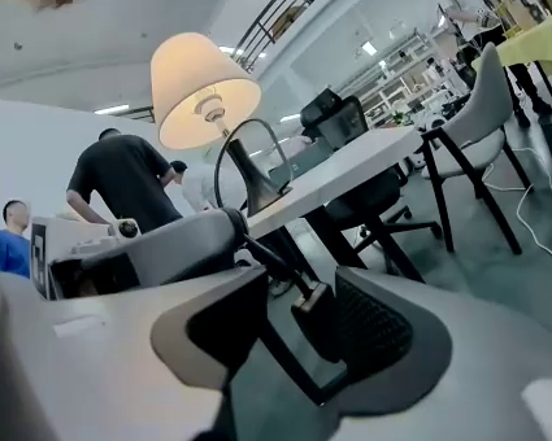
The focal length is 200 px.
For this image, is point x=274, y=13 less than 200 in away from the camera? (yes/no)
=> Yes.
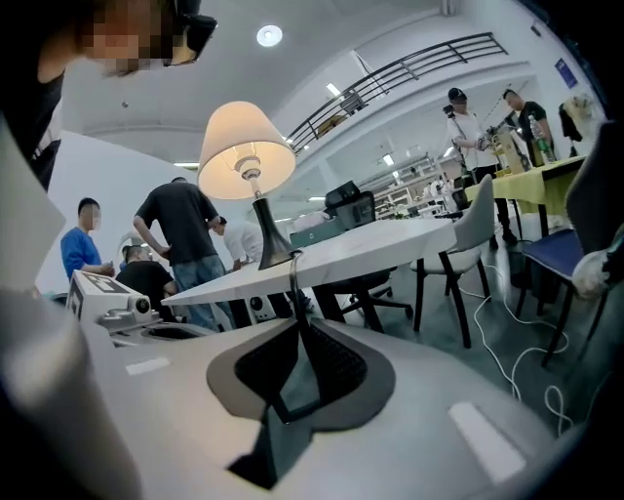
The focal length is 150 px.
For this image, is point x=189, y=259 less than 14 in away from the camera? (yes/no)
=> No.
